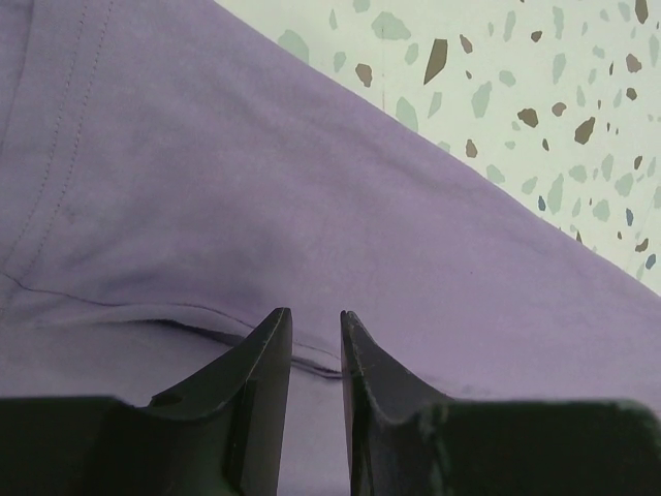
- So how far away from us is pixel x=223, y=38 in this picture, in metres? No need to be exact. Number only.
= 0.16
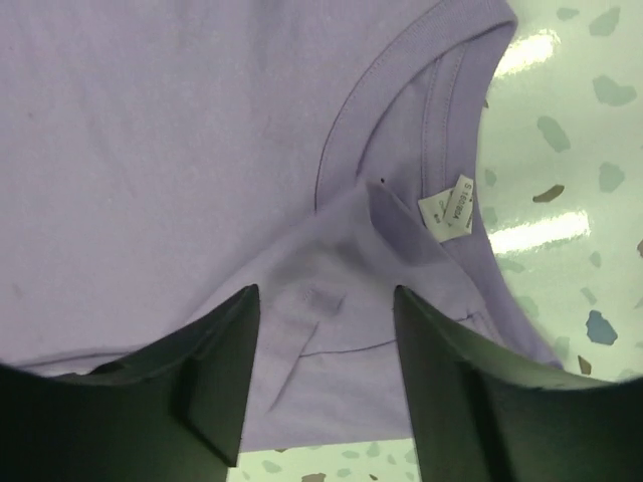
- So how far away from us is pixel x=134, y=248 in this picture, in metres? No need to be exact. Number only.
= 0.26
